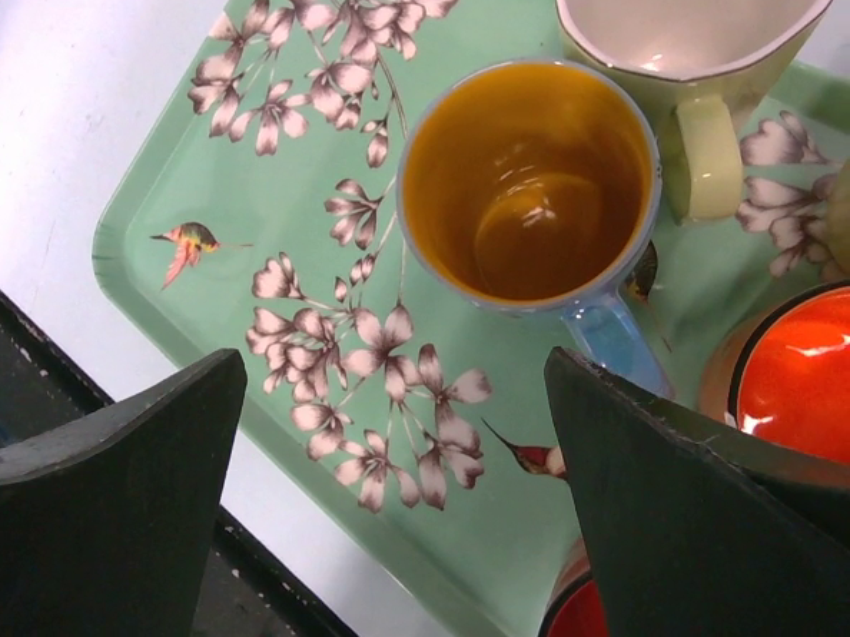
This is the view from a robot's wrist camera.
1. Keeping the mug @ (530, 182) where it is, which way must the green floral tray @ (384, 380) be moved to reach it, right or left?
Right
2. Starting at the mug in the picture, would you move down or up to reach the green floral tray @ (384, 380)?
Down
